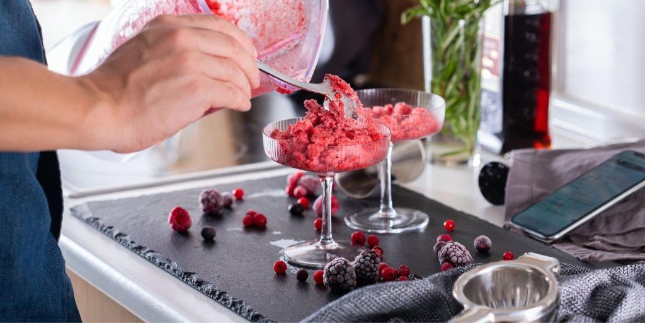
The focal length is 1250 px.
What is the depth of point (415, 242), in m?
1.027
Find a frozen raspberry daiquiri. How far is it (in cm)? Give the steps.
Location: (325, 159)
Endpoints: (315, 267), (334, 77)
Apparent size = sqrt((334 - 315)^2 + (267 - 77)^2) = 191 px
Physical size ≈ 14.8 cm
Depth = focal length * physical size / apparent size = 1250 * 14.8 / 191 = 96.9 cm
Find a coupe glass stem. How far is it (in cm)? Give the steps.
Location: (386, 184)
Endpoints: (385, 216), (390, 142)
Apparent size = sqrt((390 - 385)^2 + (216 - 142)^2) = 74 px
Physical size ≈ 6.5 cm
Depth = focal length * physical size / apparent size = 1250 * 6.5 / 74 = 109.8 cm
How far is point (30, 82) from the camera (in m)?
0.773
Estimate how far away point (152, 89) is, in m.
0.801
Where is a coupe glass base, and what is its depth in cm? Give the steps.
Location: (387, 220)
Endpoints: (345, 221), (429, 220)
Apparent size = sqrt((429 - 345)^2 + (221 - 220)^2) = 84 px
Physical size ≈ 7.3 cm
Depth = focal length * physical size / apparent size = 1250 * 7.3 / 84 = 108.6 cm
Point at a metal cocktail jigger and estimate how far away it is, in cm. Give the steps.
Location: (400, 170)
Endpoints: (341, 190), (425, 152)
Apparent size = sqrt((425 - 341)^2 + (190 - 152)^2) = 92 px
Physical size ≈ 8.8 cm
Depth = focal length * physical size / apparent size = 1250 * 8.8 / 92 = 119.6 cm
